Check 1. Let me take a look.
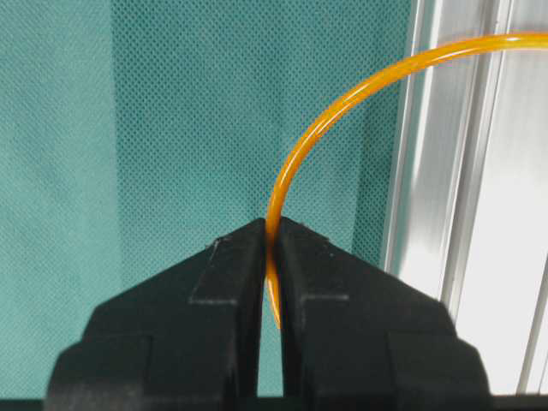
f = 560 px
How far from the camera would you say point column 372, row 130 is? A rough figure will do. Approximately 18 centimetres.
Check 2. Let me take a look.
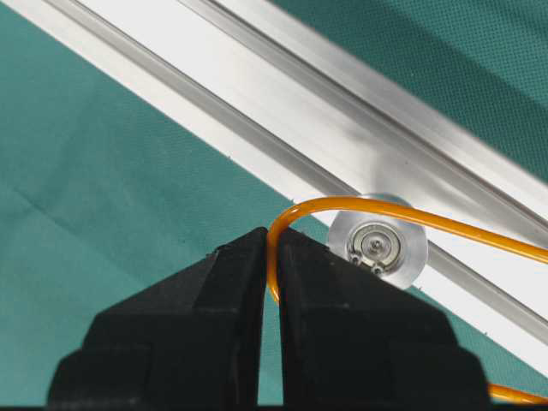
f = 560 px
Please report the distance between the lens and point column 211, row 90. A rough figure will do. 21 centimetres or so.
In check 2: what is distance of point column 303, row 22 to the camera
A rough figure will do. I'd estimate 20 centimetres.
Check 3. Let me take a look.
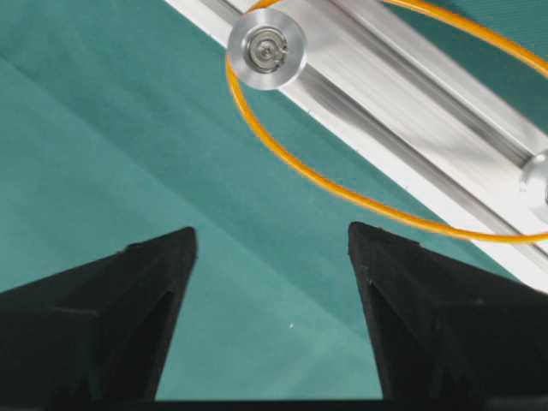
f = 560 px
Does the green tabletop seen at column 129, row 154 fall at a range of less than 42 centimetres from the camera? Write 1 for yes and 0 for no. 1
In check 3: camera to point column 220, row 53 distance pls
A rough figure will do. Somewhere near 29 centimetres.
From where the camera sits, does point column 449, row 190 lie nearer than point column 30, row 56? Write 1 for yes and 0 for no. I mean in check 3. 1
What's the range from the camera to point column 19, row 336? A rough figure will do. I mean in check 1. Depth: 21 centimetres.
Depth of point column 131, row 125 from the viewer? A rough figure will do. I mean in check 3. About 31 centimetres.
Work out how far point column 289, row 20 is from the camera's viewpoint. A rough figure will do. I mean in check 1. I'd estimate 17 centimetres.
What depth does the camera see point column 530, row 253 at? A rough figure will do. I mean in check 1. Somewhere near 17 centimetres.
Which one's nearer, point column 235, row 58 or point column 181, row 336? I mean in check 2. Looks like point column 181, row 336.
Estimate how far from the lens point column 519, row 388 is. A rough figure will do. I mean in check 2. I'd say 24 centimetres.
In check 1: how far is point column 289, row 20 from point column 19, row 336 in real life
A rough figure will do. 15 centimetres
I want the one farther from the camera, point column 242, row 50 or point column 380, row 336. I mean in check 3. Point column 242, row 50 lies farther out.
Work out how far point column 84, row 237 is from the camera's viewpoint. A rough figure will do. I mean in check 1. 20 centimetres from the camera.
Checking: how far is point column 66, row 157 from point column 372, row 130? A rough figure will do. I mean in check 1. I get 10 centimetres.
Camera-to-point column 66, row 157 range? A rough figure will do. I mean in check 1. About 19 centimetres.
